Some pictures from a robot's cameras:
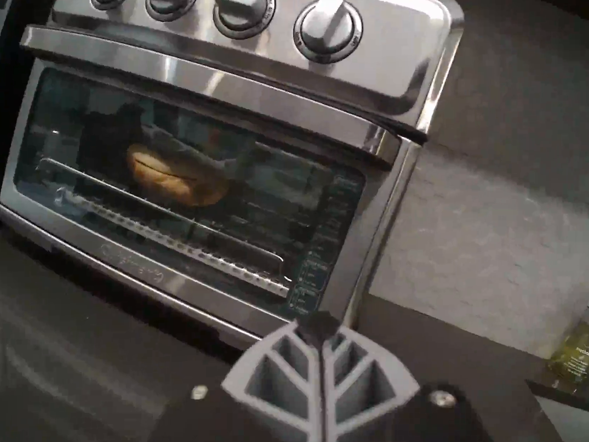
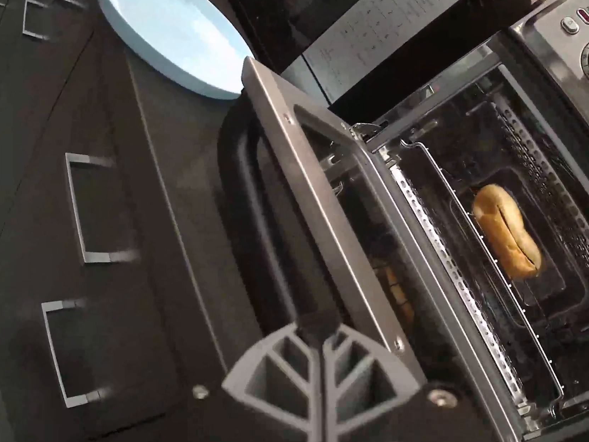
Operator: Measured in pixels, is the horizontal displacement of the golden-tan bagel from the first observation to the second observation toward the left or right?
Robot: right
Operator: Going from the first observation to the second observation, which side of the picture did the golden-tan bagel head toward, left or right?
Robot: right
